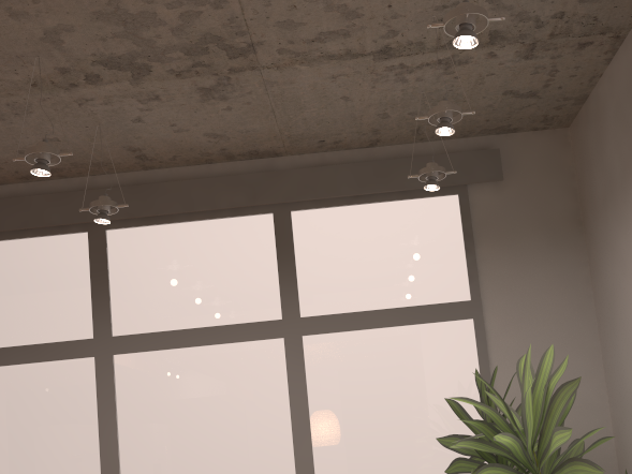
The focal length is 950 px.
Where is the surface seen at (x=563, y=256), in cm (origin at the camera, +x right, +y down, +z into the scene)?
(134, 11, 507)

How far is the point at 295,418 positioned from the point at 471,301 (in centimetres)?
113

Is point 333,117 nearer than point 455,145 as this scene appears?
Yes

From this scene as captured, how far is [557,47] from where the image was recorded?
161 inches

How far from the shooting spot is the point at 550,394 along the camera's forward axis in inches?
132

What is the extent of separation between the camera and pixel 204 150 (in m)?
5.06

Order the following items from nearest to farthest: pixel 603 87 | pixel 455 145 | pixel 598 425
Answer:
1. pixel 603 87
2. pixel 598 425
3. pixel 455 145

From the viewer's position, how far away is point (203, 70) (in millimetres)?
4008

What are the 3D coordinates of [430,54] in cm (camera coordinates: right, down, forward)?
(49, -78, 405)

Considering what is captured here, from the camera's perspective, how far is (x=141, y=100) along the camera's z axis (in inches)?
168

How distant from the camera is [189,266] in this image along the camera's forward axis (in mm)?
5179

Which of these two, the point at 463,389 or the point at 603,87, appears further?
the point at 463,389

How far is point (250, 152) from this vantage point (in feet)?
16.9

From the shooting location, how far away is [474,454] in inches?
174

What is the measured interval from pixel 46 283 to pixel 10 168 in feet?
2.11

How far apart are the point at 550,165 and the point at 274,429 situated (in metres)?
2.08

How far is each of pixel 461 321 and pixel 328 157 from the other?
3.82ft

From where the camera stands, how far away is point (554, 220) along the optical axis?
16.8 feet

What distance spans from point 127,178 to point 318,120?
1225mm

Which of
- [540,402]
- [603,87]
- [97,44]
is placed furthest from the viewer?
[603,87]

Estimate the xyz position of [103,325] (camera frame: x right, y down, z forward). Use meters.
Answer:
(-1.14, 0.48, 5.13)

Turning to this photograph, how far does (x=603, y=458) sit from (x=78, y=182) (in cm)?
320

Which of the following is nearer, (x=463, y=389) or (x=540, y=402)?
(x=540, y=402)
